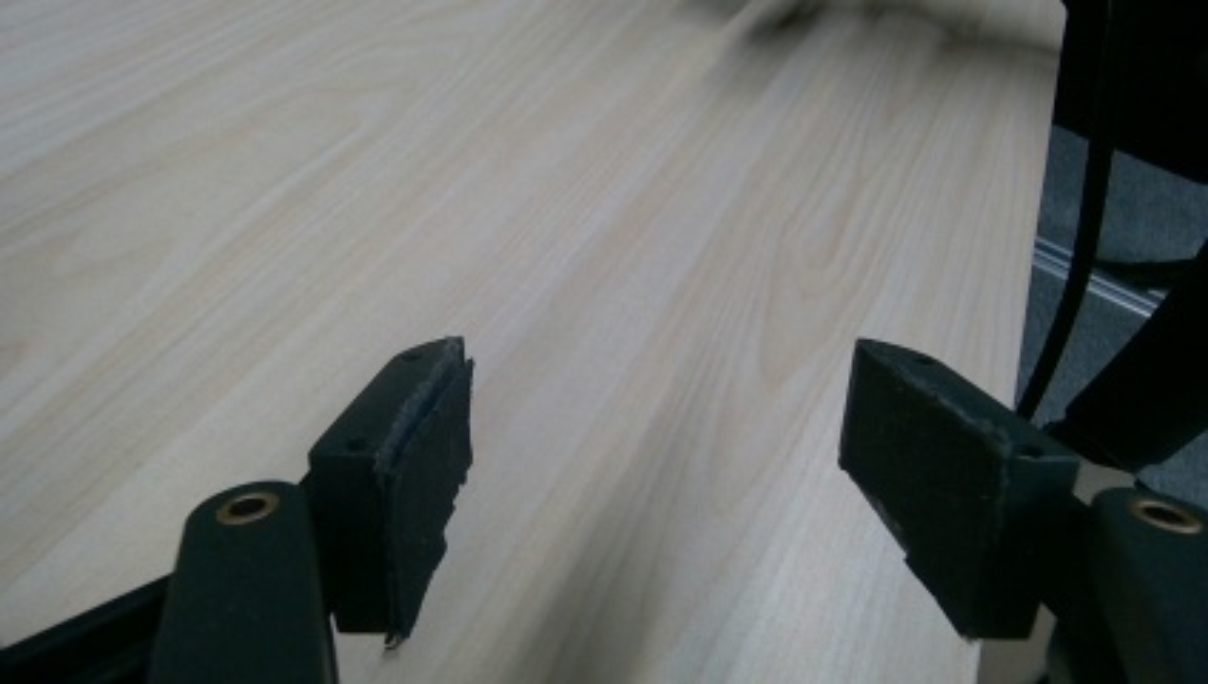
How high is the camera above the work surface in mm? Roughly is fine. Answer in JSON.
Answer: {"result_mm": 146}
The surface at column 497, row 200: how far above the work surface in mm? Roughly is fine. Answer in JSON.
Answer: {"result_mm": 0}
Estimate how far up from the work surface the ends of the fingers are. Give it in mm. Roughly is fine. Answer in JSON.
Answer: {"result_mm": 51}
